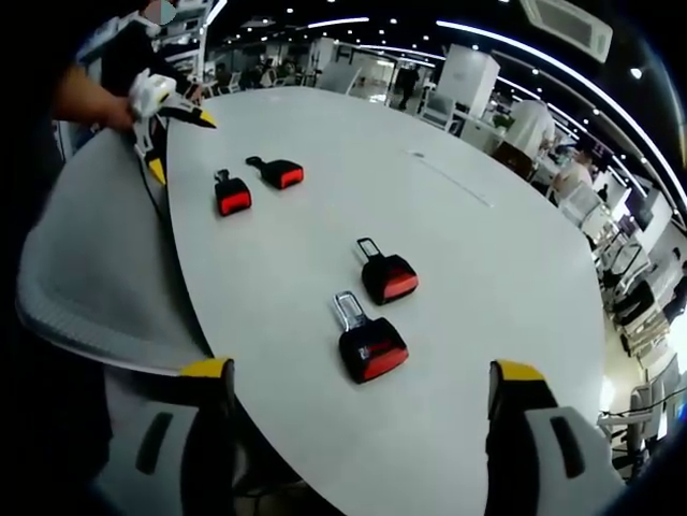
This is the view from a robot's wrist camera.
Camera-to-point at x=288, y=166 range (inches)? Leave out the unit.
13.7
From where this photo was taken, how far away is the point at x=450, y=306 (inches)? Leave out the unit.
9.9
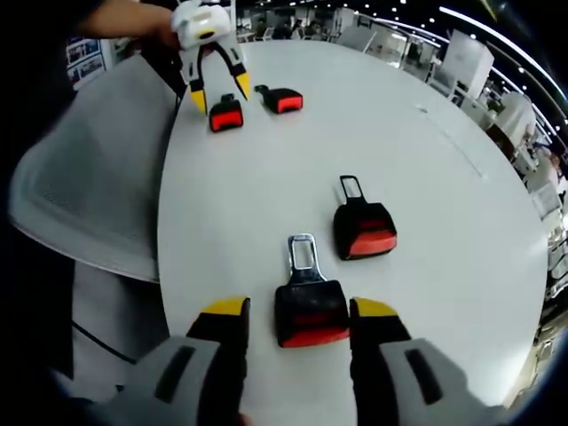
Camera-to-point at x=302, y=352 range (inches)? Leave out the unit.
4.6
From where this photo was taken, how far away is the point at x=367, y=274 (inches)? Leave out the unit.
5.9
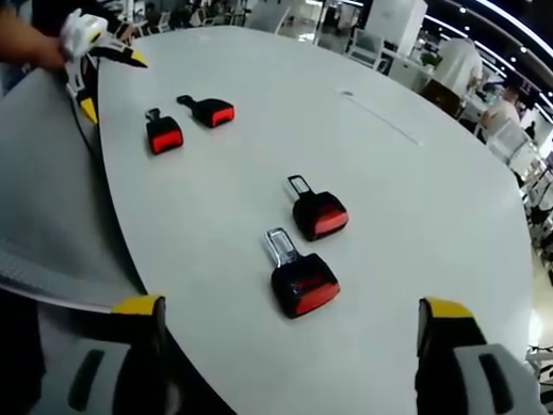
Camera-to-point at x=211, y=134 range (inches)? Leave out the unit.
13.2
From where this photo was taken, how far away is the point at x=350, y=314 (inches)? Leave out the unit.
7.6
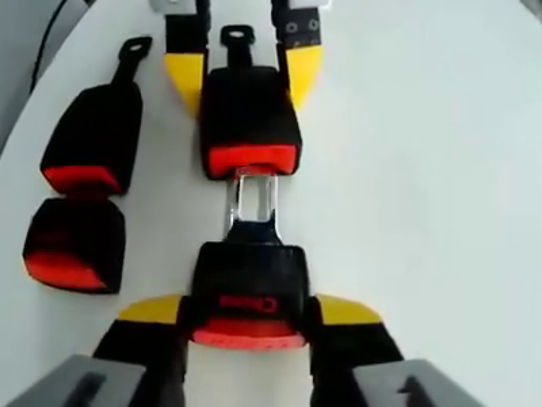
Camera-to-point at x=384, y=124 range (inches)? Leave out the unit.
7.3
From where this photo was taken, how far away is the point at x=221, y=171 (inches)? Leave out the unit.
5.7
